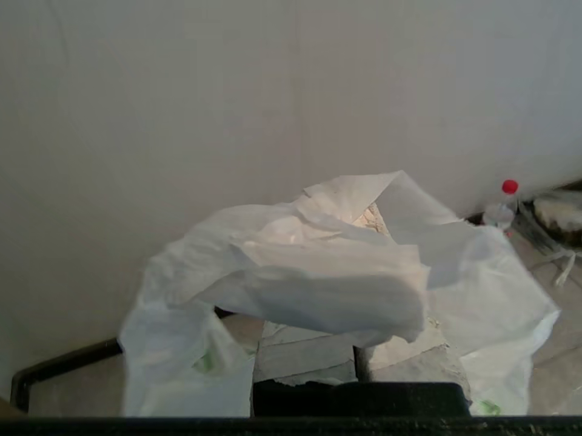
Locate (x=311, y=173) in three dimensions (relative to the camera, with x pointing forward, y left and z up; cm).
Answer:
(75.4, -3.9, 8.5)

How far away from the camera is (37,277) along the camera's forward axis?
0.692 metres

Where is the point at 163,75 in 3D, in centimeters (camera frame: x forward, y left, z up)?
(55.0, 17.8, 19.8)

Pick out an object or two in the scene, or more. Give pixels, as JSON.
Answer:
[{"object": "bag", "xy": [325, 284]}]

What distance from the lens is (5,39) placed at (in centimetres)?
46.6

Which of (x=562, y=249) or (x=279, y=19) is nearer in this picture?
(x=279, y=19)

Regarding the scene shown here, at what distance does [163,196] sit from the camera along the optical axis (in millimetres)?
674

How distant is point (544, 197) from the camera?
102.5cm

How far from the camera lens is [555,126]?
0.916m

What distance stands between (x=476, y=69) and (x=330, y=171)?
335 millimetres

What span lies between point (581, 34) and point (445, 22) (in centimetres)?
34.5

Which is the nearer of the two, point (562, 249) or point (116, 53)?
point (116, 53)

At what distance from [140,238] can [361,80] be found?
480 mm

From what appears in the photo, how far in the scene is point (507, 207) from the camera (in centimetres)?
89.7

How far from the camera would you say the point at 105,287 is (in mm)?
762

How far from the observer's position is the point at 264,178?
725 mm

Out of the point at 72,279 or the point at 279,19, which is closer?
the point at 279,19

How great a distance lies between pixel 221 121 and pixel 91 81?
0.186 m
